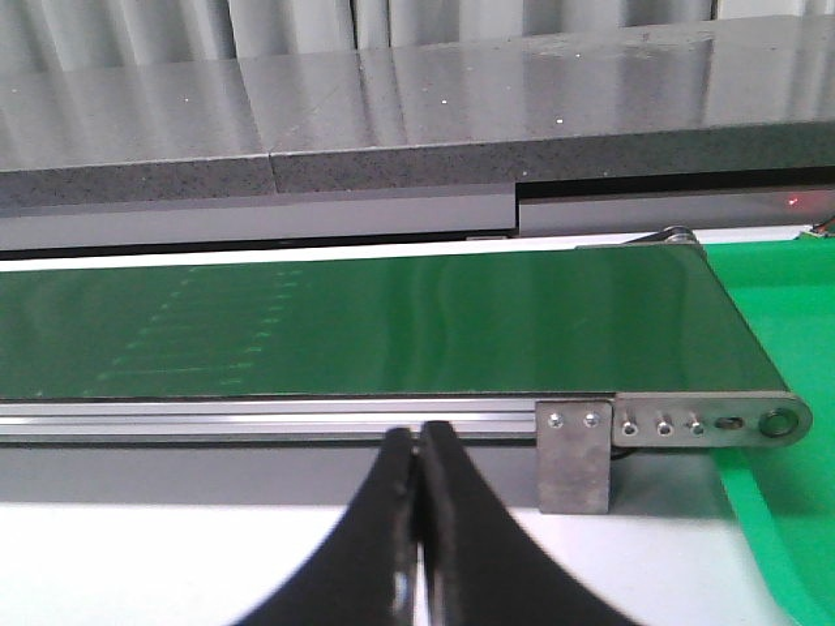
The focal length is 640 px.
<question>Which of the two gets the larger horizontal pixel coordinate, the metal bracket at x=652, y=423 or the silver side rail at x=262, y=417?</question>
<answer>The metal bracket.</answer>
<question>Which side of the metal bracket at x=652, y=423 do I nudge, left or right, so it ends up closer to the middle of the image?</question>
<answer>Right.</answer>
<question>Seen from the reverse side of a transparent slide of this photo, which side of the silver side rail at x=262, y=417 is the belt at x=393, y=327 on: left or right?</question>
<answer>Left.</answer>
